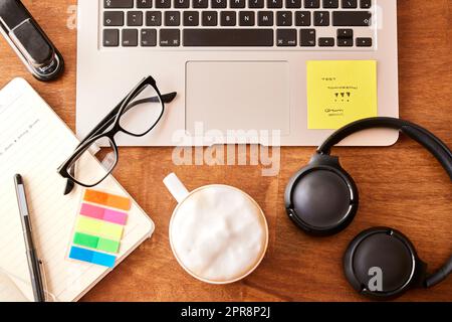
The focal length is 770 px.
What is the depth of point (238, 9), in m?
0.823
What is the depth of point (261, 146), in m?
0.827
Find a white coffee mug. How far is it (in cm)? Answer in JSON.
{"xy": [216, 231], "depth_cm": 75.9}
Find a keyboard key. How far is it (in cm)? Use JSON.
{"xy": [228, 37], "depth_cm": 82.2}
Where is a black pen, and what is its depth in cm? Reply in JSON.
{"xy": [29, 242], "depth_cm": 80.2}
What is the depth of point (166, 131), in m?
0.822
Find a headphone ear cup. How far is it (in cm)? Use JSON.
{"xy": [382, 264], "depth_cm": 78.2}
